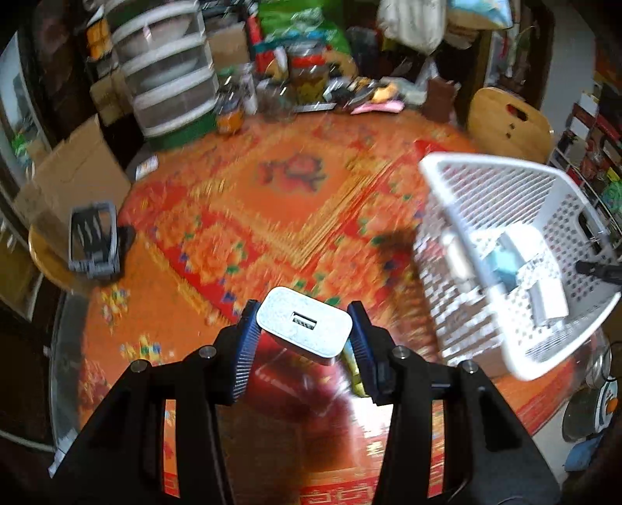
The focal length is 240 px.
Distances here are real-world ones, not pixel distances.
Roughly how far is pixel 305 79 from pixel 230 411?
671 millimetres

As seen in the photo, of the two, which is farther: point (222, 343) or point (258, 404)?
point (258, 404)

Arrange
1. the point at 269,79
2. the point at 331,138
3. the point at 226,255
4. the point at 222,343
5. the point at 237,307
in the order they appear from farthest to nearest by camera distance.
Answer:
the point at 269,79 → the point at 331,138 → the point at 226,255 → the point at 237,307 → the point at 222,343

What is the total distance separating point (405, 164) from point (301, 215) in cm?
22.8

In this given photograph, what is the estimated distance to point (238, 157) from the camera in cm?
45.3

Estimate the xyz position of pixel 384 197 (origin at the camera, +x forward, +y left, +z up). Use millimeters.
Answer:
(347, -123, 72)

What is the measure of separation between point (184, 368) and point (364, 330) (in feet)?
0.229

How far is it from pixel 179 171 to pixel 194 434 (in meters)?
0.522

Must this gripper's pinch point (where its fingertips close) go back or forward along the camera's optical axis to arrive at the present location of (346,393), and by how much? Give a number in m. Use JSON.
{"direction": "forward", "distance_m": 0.066}

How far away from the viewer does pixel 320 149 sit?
442mm

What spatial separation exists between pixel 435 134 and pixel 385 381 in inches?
23.27

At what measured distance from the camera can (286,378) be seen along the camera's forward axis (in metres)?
0.211

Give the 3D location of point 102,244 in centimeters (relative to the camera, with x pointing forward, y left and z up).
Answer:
(27.5, 31.5, 0.0)

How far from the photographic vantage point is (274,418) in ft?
0.612

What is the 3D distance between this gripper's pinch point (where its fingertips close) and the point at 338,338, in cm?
3.9

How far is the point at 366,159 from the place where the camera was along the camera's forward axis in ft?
1.347

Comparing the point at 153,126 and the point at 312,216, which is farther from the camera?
the point at 153,126

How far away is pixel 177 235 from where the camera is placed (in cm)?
33.9

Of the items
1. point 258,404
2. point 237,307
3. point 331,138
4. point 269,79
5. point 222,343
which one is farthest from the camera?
point 269,79

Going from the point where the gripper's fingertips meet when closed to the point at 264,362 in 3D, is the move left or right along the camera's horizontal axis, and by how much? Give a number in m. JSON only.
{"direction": "left", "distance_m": 0.040}

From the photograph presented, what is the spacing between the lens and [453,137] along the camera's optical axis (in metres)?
0.465

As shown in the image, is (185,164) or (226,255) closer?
(226,255)

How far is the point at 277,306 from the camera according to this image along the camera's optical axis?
10.6 cm

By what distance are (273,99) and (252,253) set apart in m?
0.412

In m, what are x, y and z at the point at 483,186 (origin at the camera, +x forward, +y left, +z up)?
(0.222, -0.217, 0.070)

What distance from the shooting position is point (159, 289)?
0.926 ft

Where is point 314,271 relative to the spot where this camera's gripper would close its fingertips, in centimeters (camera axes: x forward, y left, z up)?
(15.2, -1.2, 0.3)
